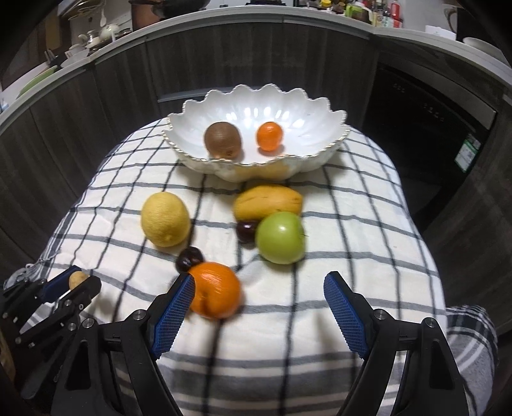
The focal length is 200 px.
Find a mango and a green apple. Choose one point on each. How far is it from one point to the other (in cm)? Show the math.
Mango: pixel (268, 200), depth ≈ 20.3 cm
Green apple: pixel (281, 237), depth ≈ 16.8 cm
Offset across the image ≈ 3.6 cm
Depth offset = 20.3 - 16.8 = 3.5 cm
Total distance = √(offset across the image² + depth offset²) = √(3.6² + 3.5²) = 5.0 cm
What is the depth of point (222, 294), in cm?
13.7
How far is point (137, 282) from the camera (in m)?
0.174
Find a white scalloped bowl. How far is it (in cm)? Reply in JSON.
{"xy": [179, 128], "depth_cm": 28.0}
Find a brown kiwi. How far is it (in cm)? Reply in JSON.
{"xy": [223, 139], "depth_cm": 24.9}
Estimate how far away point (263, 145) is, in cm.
27.8
